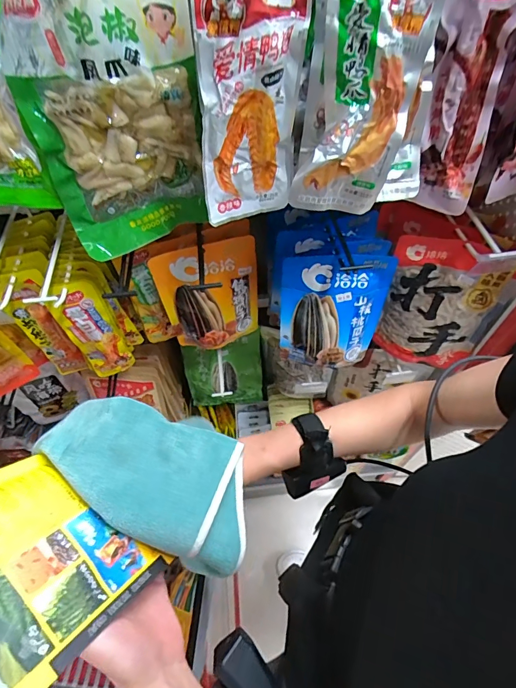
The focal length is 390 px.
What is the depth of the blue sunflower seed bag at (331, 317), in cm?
57.2
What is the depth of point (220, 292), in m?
0.588
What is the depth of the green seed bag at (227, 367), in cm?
91.8
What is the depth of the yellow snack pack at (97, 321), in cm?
61.2
